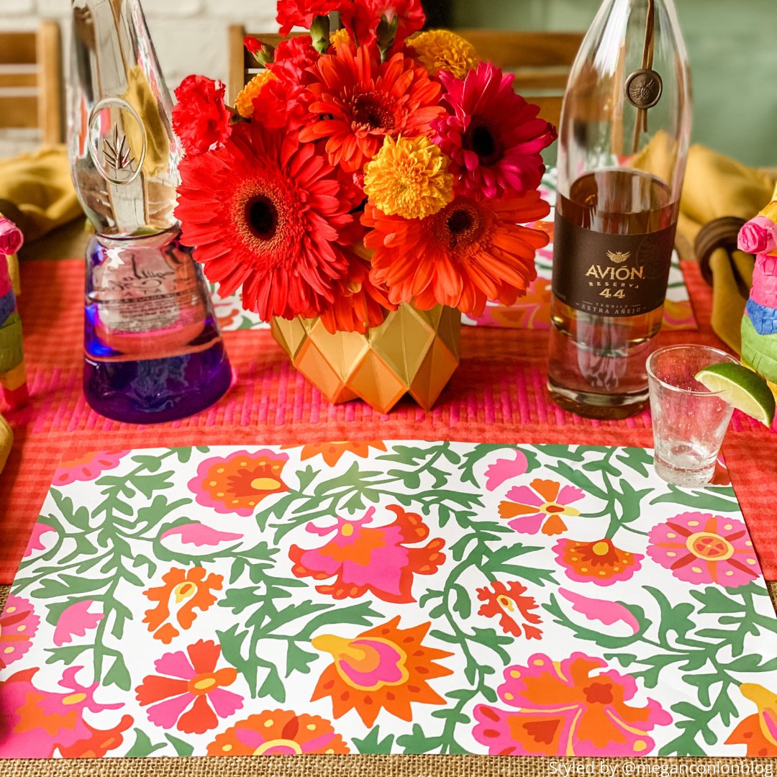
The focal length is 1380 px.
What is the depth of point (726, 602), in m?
0.749
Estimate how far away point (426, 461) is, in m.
0.843
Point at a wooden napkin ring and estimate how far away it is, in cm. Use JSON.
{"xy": [716, 241], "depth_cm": 99.5}
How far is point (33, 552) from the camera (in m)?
0.786
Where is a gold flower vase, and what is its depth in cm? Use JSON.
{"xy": [377, 356], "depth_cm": 85.1}
